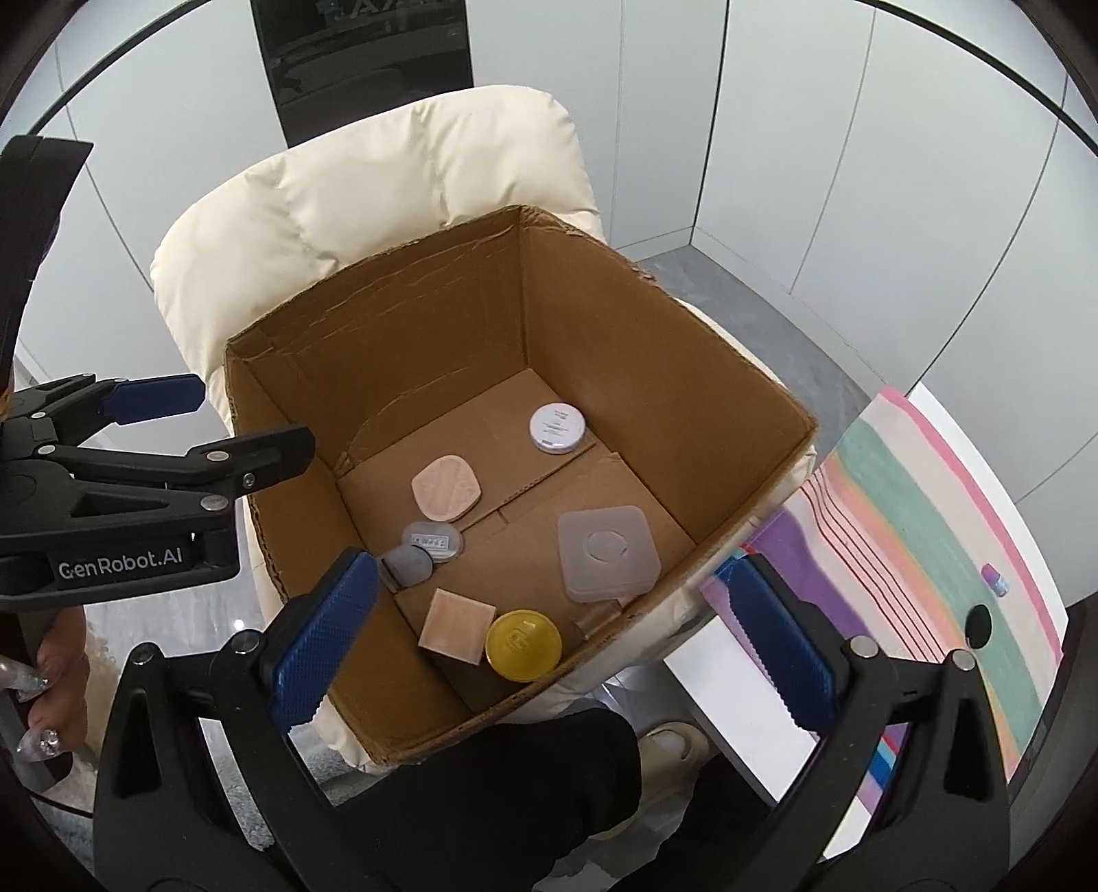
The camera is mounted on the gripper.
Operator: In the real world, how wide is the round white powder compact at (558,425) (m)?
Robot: approx. 0.057 meters
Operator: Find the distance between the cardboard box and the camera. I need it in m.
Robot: approx. 0.392 meters
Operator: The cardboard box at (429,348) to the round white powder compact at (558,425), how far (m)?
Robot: approx. 0.151 meters
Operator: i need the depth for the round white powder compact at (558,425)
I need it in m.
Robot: approx. 0.434 meters
